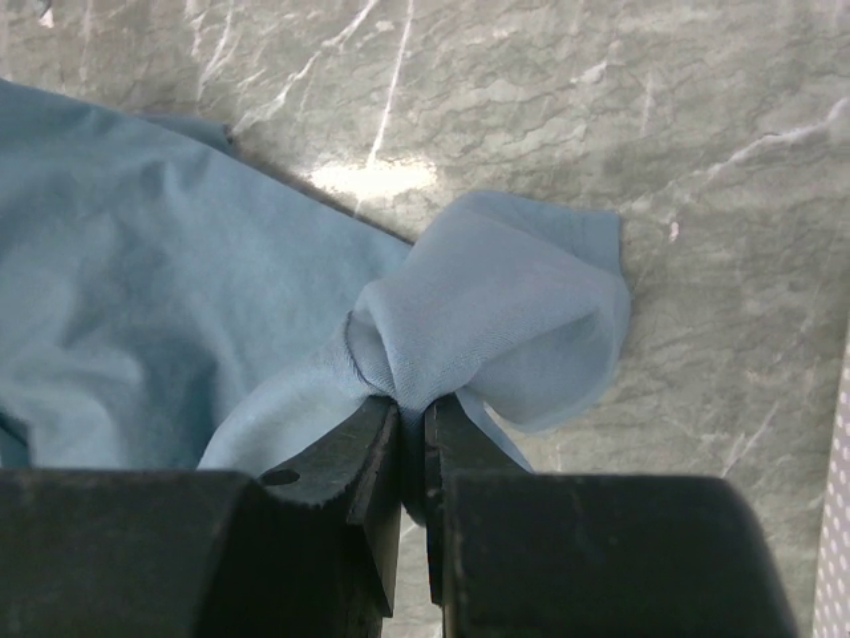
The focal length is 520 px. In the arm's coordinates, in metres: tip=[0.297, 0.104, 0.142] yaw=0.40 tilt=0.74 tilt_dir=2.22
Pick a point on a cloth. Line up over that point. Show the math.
Cloth: pixel (199, 318)
Spot straight below the gripper: (482, 311)
Gap right in the picture ≈ -0.158 m
Gap up in the picture ≈ -0.007 m
Picture right, in the arm's axes = (cos(yaw), sin(yaw)) = (cos(0.40), sin(0.40)) = (0.921, 0.389)
Picture up, in the arm's axes = (-sin(yaw), cos(yaw)) = (-0.389, 0.921)
Move = gap right × picture right + gap up × picture up = -0.158 × (0.921, 0.389) + (-0.007) × (-0.389, 0.921) = (-0.143, -0.068) m
Goal = tip + move = (0.297, 0.104) + (-0.143, -0.068) = (0.154, 0.036) m
Distance to move = √((-0.143)² + (-0.068)²) = 0.158 m
Lined up before the move (within 0.02 m)? 0.158 ≥ 0.02, so no
